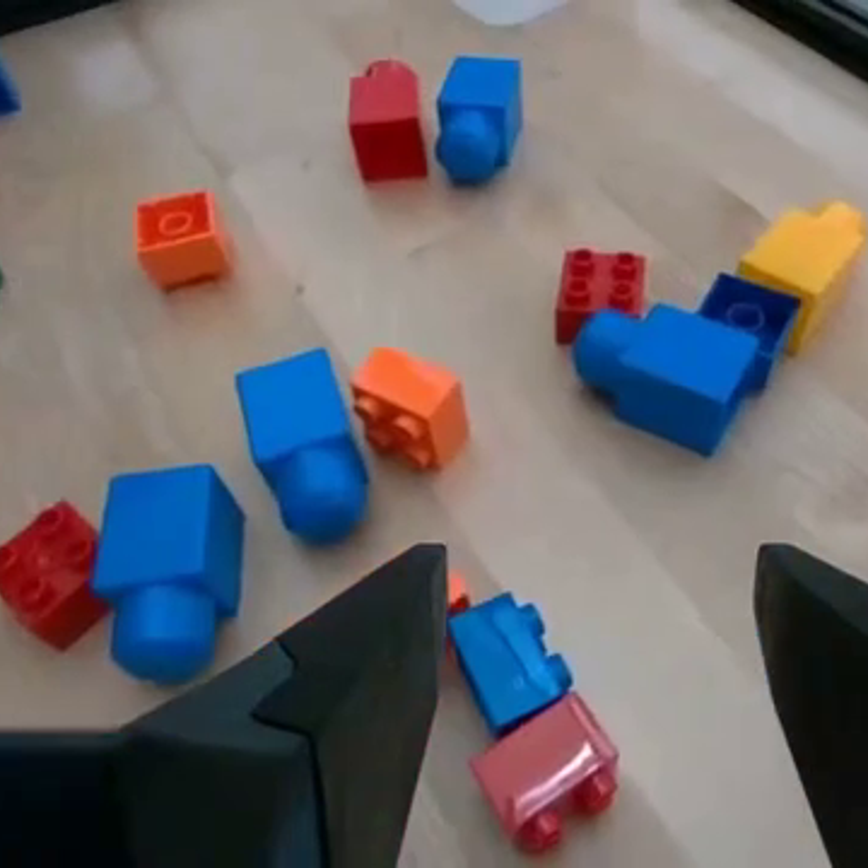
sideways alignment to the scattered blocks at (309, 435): Left by 3.1 inches
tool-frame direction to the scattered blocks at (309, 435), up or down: Down
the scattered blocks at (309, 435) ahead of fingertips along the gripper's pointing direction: 5.3 inches
